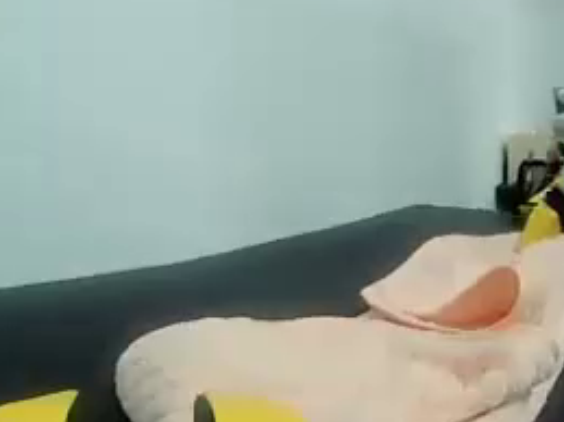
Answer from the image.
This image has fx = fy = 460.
Which one is more in the foreground, the spot at (x=216, y=46) or the spot at (x=323, y=105)? spot at (x=216, y=46)
I need to know: is the spot at (x=81, y=201) over 200 mm from the camera? Return a boolean. True
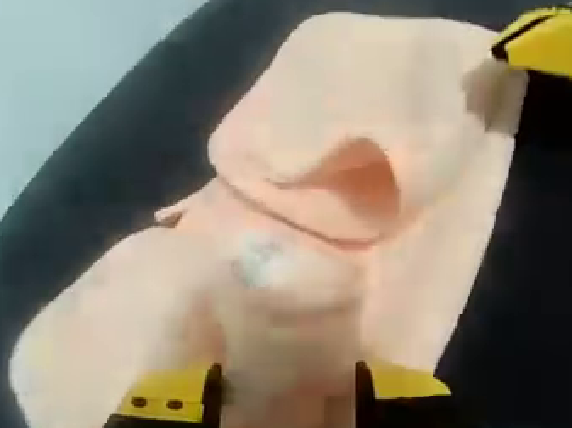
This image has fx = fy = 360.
Which one is more in the foreground, the dark table at pixel (x=134, y=121) or the spot at (x=486, y=337)? spot at (x=486, y=337)
I need to know: is the spot at (x=426, y=316) over 200 mm from the camera? Return a boolean. False
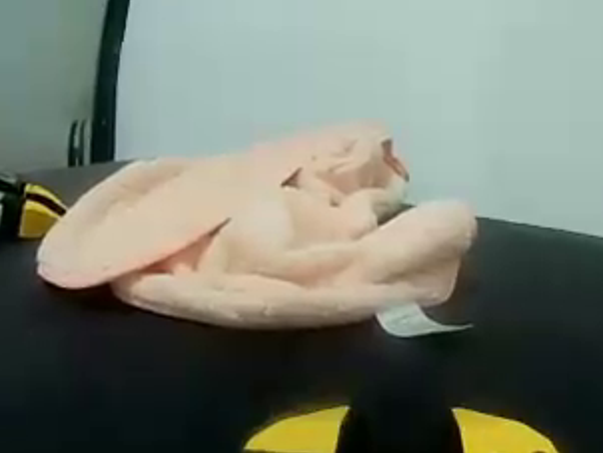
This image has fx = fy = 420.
Which one is more in the foreground, the white tag at pixel (x=420, y=322) or the spot at (x=590, y=102)? white tag at pixel (x=420, y=322)
I need to know: is the spot at (x=174, y=128) over 500 mm from the camera? Return a boolean. True
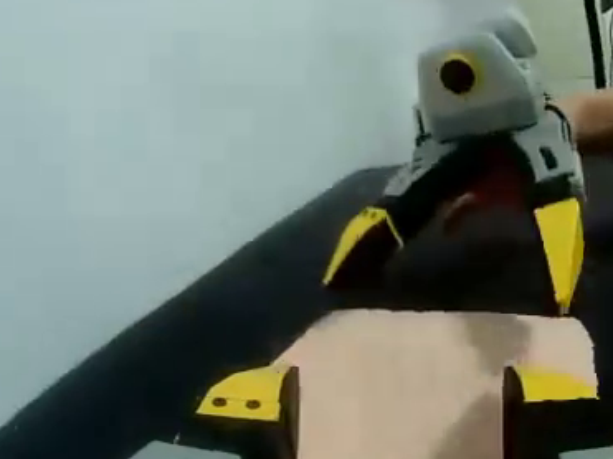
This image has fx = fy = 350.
Which one is more in the foreground, the spot at (x=285, y=400) or the spot at (x=483, y=76)? spot at (x=285, y=400)
I need to know: is the spot at (x=238, y=101) over 900 mm from the camera? Return a boolean. False
